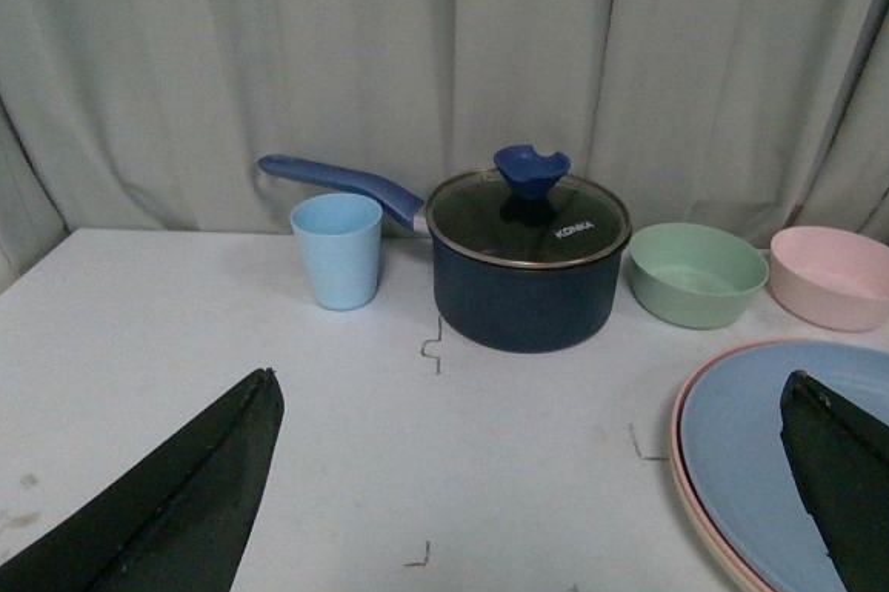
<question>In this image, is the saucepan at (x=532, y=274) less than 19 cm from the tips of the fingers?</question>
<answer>no</answer>
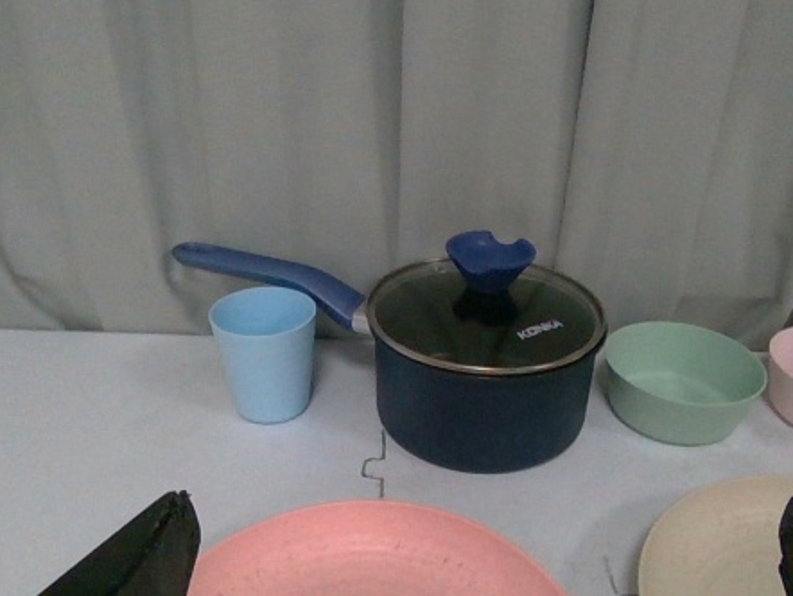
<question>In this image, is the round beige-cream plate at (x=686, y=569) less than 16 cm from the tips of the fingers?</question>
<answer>no</answer>
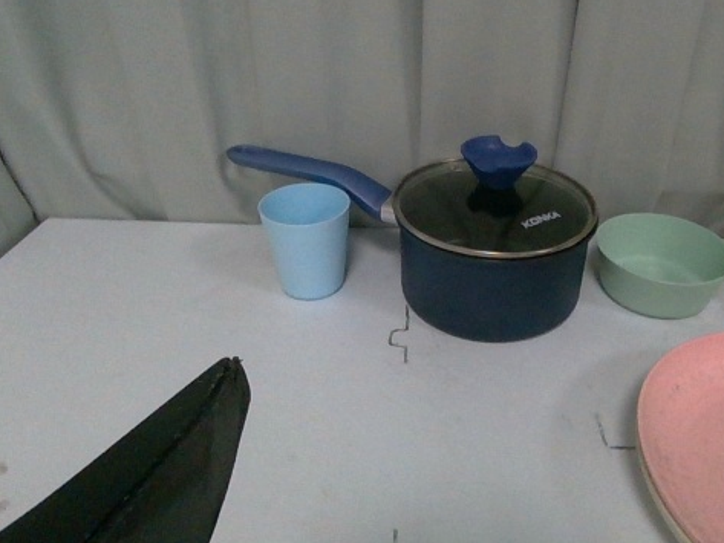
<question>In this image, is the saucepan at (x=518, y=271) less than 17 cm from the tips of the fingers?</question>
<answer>no</answer>
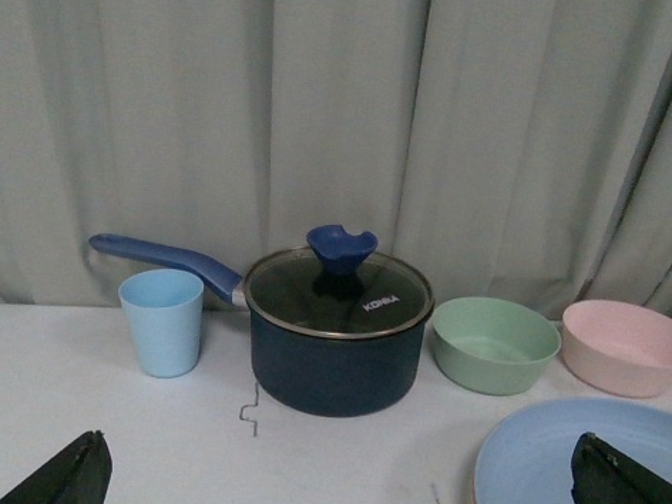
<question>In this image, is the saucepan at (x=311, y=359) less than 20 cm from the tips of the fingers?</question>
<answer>no</answer>
